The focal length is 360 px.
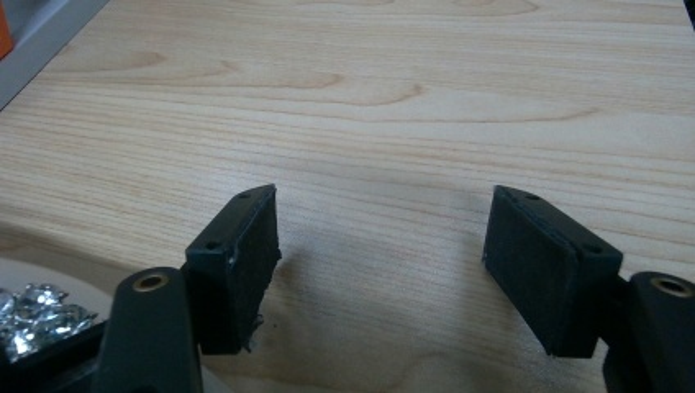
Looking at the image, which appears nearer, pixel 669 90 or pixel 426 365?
pixel 426 365

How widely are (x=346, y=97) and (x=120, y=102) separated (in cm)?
9.5

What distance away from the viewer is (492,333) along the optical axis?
0.095 meters

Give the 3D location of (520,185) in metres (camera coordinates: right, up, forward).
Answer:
(0.058, 0.003, 0.118)

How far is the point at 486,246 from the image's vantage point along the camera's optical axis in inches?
4.11

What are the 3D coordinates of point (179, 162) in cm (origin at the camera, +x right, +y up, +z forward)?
(-6.2, 1.2, 13.1)

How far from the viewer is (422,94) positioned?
5.56 inches

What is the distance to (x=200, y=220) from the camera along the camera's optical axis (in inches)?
4.65

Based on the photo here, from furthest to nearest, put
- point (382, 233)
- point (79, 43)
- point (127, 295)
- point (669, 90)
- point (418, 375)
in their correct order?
point (79, 43) > point (669, 90) > point (382, 233) > point (418, 375) > point (127, 295)

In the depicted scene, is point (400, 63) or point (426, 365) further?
point (400, 63)

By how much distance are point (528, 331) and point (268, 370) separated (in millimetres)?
70

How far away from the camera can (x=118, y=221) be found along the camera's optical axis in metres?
0.119

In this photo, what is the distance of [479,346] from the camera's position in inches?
3.70

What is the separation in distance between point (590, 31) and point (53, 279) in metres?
0.217

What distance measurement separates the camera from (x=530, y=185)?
118 millimetres

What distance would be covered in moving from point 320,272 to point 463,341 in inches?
1.72

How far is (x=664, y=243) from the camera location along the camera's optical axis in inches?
4.15
